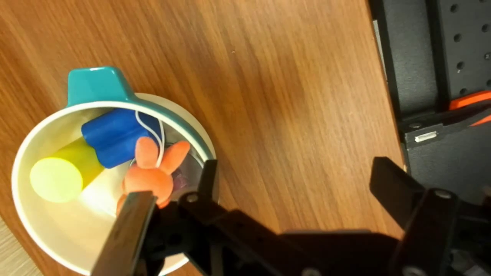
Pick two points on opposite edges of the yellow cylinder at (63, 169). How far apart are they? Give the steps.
True size ~ 2.9 cm
Opposite edges: (54, 152), (78, 195)
Size in pixels = sqrt((78 - 54)**2 + (195 - 152)**2) = 49 px
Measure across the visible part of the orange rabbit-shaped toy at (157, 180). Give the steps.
True size ~ 3.2 cm
Opposite edges: (128, 170), (173, 186)
Size in pixels = sqrt((173 - 128)**2 + (186 - 170)**2) = 48 px
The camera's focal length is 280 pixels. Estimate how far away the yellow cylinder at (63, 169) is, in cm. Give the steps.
Depth = focal length * true size / size in pixels = 280 * 2.9 / 49 = 16.6 cm
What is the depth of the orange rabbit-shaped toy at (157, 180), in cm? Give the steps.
Depth = focal length * true size / size in pixels = 280 * 3.2 / 48 = 18.7 cm
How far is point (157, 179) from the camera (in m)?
0.193
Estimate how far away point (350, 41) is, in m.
0.218
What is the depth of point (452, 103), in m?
0.264
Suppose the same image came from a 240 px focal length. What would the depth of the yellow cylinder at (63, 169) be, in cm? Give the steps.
Depth = focal length * true size / size in pixels = 240 * 2.9 / 49 = 14.2 cm
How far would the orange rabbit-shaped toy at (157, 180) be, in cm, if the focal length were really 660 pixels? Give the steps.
Depth = focal length * true size / size in pixels = 660 * 3.2 / 48 = 44.0 cm
